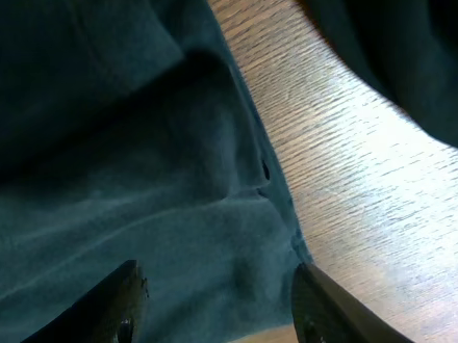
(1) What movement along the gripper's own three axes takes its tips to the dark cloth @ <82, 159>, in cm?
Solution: 5 cm left, 2 cm up, 3 cm forward
